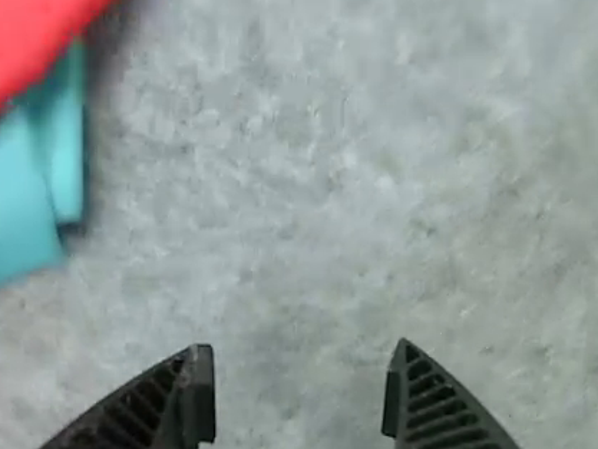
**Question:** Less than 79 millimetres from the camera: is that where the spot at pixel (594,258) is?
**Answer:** nope

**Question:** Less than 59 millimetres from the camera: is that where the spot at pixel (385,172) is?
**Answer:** nope

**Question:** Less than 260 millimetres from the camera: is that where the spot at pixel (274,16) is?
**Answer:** yep

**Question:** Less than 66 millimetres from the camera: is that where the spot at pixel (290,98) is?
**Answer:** nope

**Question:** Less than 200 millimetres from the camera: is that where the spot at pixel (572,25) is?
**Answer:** yep

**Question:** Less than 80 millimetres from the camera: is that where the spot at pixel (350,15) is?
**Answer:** nope

